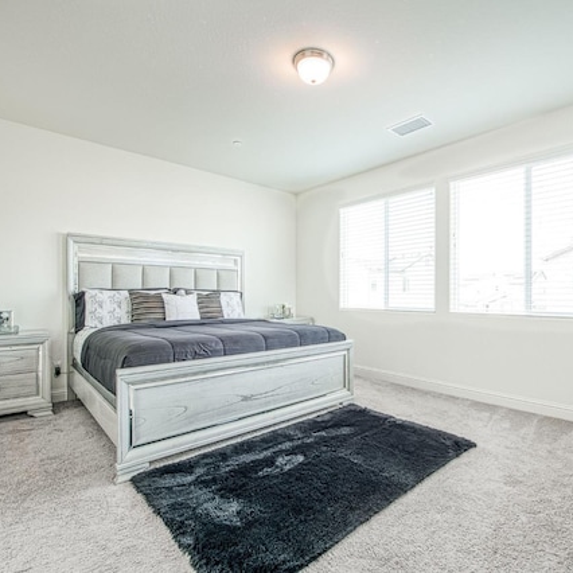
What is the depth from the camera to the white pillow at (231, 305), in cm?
443.8
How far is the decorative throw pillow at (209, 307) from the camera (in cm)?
416.0
